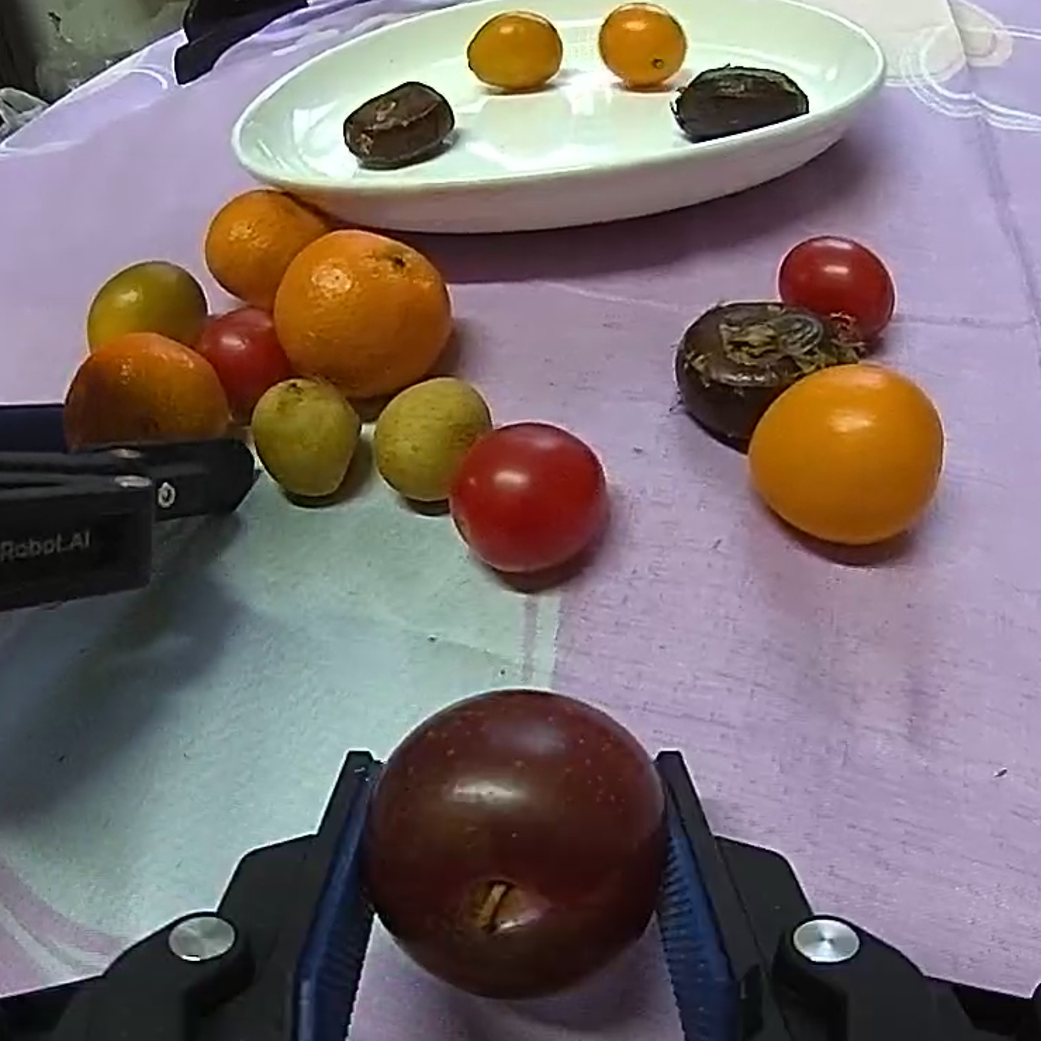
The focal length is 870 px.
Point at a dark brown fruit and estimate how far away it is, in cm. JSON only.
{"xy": [515, 840], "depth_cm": 9.1}
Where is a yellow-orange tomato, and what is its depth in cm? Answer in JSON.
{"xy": [844, 459], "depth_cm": 15.1}
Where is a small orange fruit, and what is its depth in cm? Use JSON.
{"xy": [359, 313], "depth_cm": 19.8}
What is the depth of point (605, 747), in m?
0.101
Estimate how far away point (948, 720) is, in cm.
13.7
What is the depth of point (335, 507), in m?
0.201
